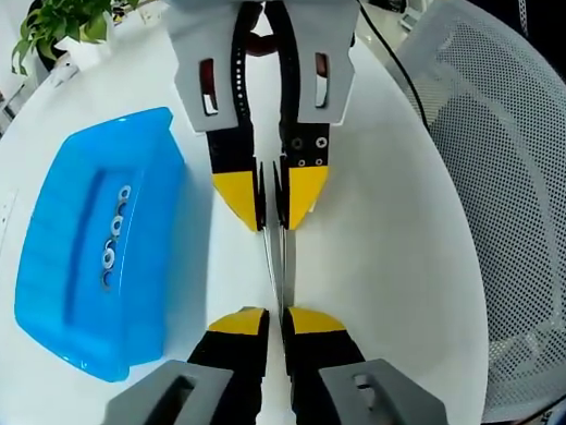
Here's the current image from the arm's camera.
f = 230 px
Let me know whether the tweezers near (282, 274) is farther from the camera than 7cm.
Yes
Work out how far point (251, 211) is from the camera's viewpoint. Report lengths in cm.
12
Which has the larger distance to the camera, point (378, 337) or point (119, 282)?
point (378, 337)
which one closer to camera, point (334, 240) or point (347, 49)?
point (347, 49)
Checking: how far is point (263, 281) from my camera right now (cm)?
13
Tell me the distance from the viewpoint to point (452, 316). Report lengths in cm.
12
